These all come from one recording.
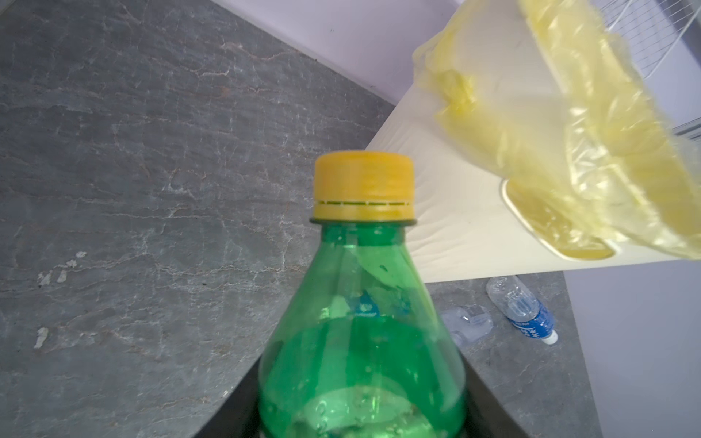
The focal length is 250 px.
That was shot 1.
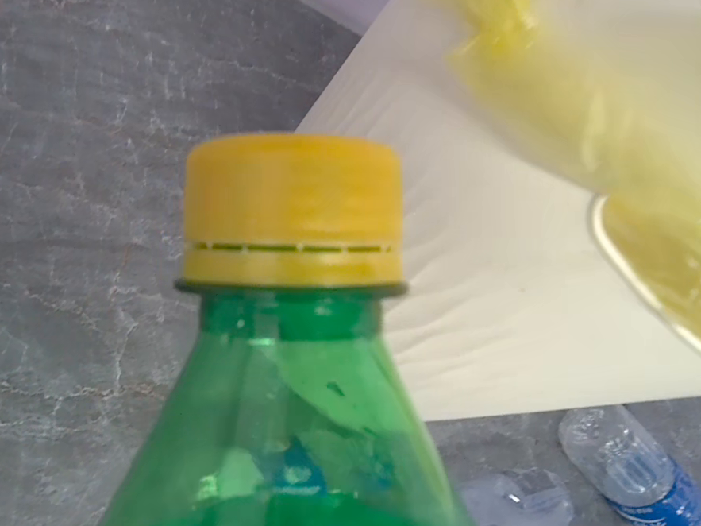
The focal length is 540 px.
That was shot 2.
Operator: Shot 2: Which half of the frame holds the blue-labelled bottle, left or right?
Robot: Right.
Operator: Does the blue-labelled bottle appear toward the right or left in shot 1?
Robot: Right.
